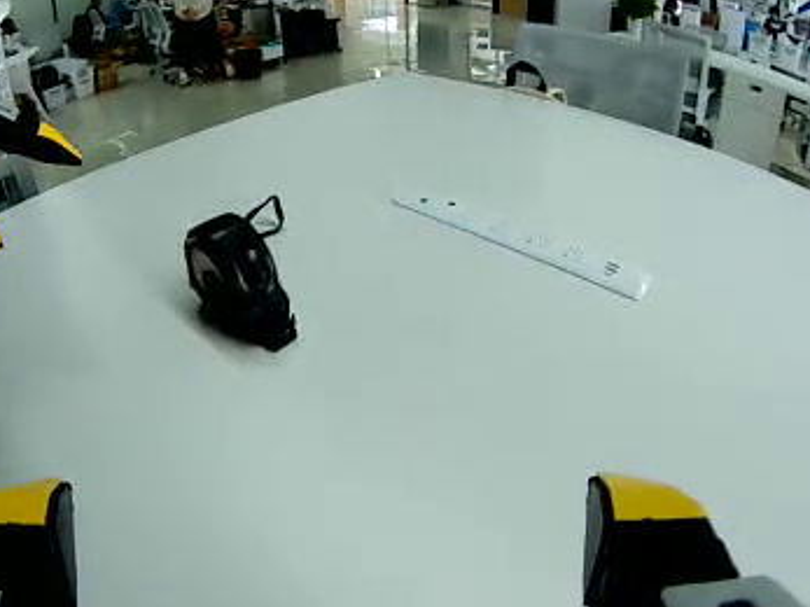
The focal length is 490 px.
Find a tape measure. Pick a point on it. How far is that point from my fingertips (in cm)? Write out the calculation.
Where the fingertips would meet: at (347, 475), depth: about 12.5 cm
Tape measure: at (236, 274), depth: about 35.5 cm
Forward = object depth - fingertip depth = 35.5 - 12.5 = 23.0 cm
Right of the fingertips: about -7.4 cm
Down from the fingertips: about -4.4 cm
Distance = sqrt(forward^2 + right^2 + down^2) = sqrt(23.0^2 + (-7.4)^2 + (-4.4)^2) = 24.6 cm
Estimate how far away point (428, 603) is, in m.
0.201
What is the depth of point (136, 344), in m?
0.382
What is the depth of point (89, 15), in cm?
503.3
